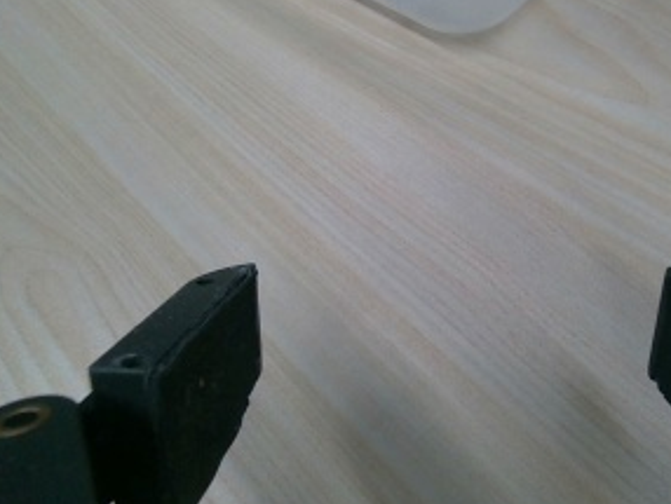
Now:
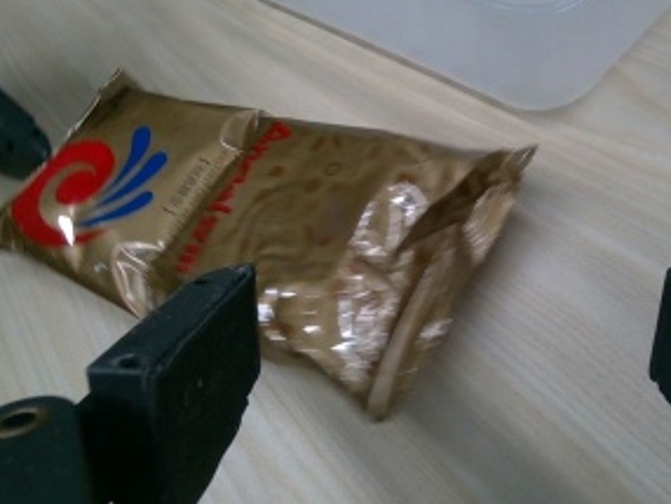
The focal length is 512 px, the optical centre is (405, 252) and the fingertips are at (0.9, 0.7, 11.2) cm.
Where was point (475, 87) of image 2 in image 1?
[389, 5]
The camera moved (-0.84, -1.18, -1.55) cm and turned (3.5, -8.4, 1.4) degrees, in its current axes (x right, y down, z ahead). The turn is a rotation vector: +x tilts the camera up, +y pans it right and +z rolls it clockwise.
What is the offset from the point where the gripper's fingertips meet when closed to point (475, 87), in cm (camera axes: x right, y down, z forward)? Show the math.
Same point in image 1: (389, 5)
Lens distortion: small
With the camera's turn undone = (389, 5) rotated by (-3.5, 8.4, -1.4) degrees = (458, 41)
Disparity in y = 41 - 87 = -46 px
Pixels from centre = 41 - 252 = -211 px
Depth = (focal length × move down - pixels from centre × move ahead) / disparity = (512 × (-1.18) - (-211) × (-1.55)) / (-46) = (-604.16 - 327.05) / (-46) = -931.21 / (-46) = 20.2 cm
Right of the camera = (x - centre x) × depth / focal length = (475 - 405) × 20.2 / 512 = 2.8 cm
Down from the camera = (y - centre y) × depth / focal length = (87 - 252) × 20.2 / 512 = -6.5 cm
From the fingertips = (right, down, depth) - fingertips = (2.8, -6.5, 20.2) - (0.9, 0.7, 11.2) = (1.9, -7.2, 9.0) cm
If I closed now, would that point be between the fingertips? no
